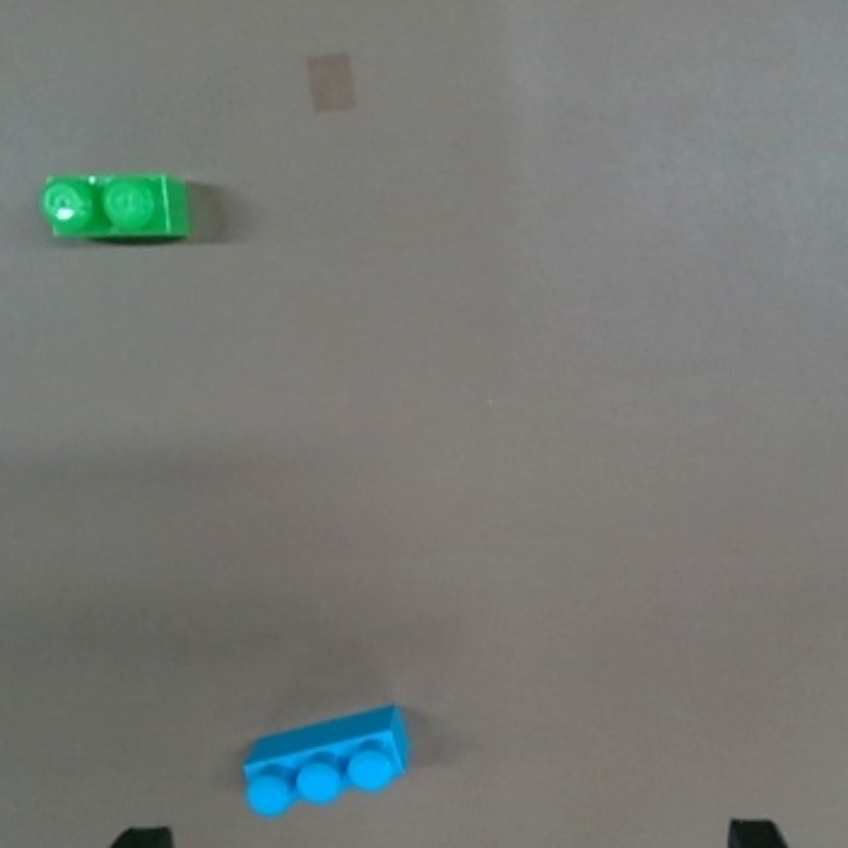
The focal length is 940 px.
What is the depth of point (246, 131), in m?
0.526
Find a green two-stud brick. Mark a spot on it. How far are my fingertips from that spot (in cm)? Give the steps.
Where the fingertips would meet: pixel (457, 840), depth ≈ 16.4 cm
Green two-stud brick: pixel (140, 205), depth ≈ 48.7 cm
Forward = object depth - fingertip depth = 48.7 - 16.4 = 32.3 cm
Right of the fingertips ≈ -18.6 cm
Down from the fingertips ≈ -21.0 cm
Total distance = sqrt(forward^2 + right^2 + down^2) = sqrt(32.3^2 + (-18.6)^2 + (-21.0)^2) = 42.8 cm
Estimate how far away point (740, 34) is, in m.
0.526
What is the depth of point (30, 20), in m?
0.509
